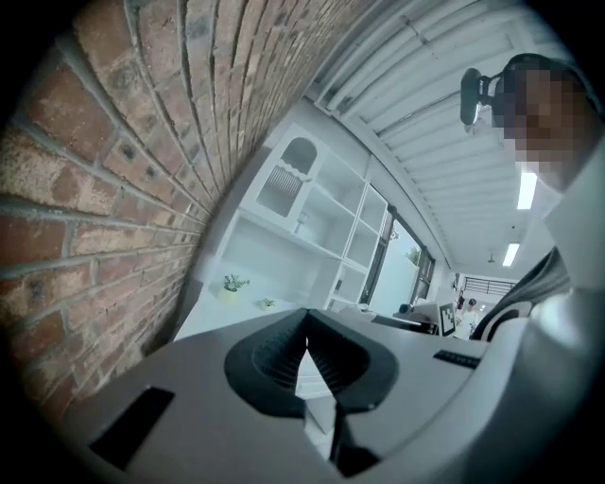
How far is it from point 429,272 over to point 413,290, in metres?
I get 1.257 metres.
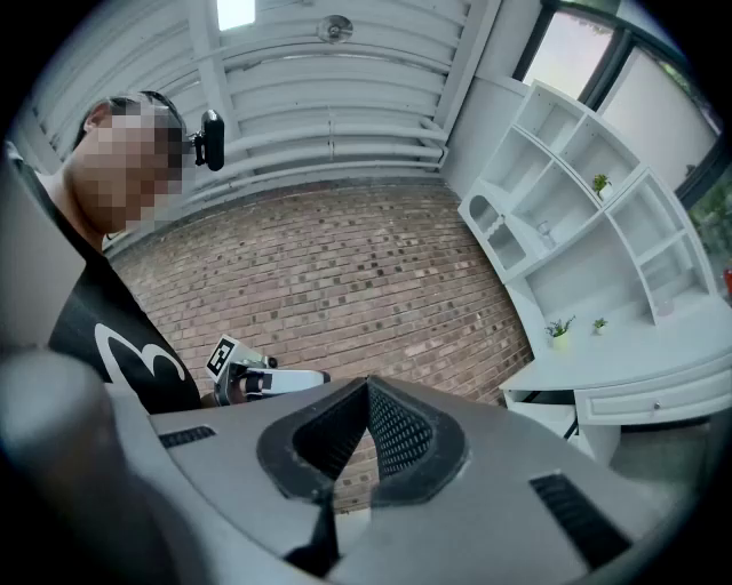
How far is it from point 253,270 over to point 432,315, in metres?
I get 1.073 metres.
